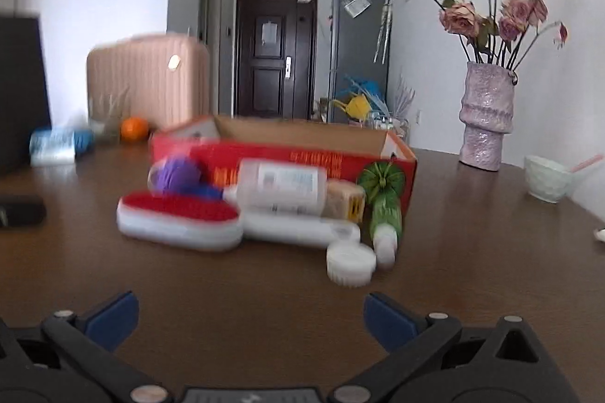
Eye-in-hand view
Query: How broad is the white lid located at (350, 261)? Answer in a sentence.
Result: To fit around the white lid located at (350, 261), the fingers should spread 39 mm.
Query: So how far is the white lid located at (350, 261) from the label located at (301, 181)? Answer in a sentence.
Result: Measured point to point, the white lid located at (350, 261) and the label located at (301, 181) are 91 mm apart.
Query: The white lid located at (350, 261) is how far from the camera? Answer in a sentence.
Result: The camera depth at the white lid located at (350, 261) is 261 mm.
